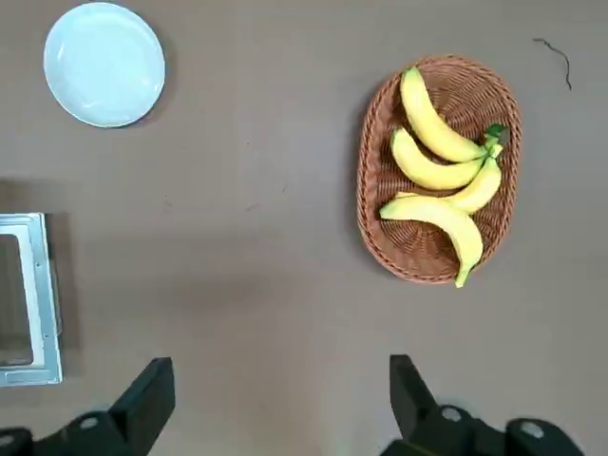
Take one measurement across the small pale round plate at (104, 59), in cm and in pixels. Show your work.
Physical size ≈ 19.0 cm
Edge pixels: (44, 65), (164, 65)
Apparent size = 164 - 44 = 120 px
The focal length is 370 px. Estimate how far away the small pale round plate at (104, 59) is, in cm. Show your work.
Distance from the camera = focal length · physical size / apparent size = 370 · 19.0 / 120 = 58.6 cm
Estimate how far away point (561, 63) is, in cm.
61.1
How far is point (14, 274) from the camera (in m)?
0.633
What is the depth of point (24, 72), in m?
0.590
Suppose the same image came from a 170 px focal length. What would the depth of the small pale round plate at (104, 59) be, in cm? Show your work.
Distance from the camera = focal length · physical size / apparent size = 170 · 19.0 / 120 = 26.9 cm
